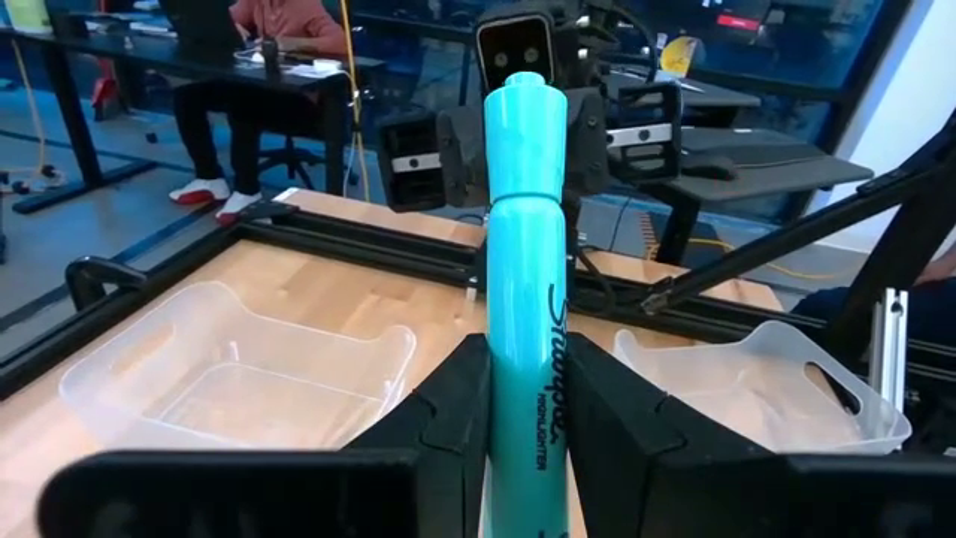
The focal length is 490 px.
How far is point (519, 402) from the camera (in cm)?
9.1
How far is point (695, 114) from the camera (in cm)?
117.0
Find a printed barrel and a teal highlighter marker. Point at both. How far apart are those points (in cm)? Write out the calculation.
Printed barrel: pixel (534, 404), depth ≈ 9.1 cm
Teal highlighter marker: pixel (522, 224), depth ≈ 9.7 cm
Difference in the image plane ≈ 3.4 cm
Depth difference = 9.7 − 9.1 = 0.6 cm
Total distance = √(difference in the image plane² + depth difference²) = √(3.4² + 0.6²) = 3.5 cm
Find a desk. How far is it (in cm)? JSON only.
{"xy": [306, 75], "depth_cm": 185.9}
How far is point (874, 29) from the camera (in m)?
2.47
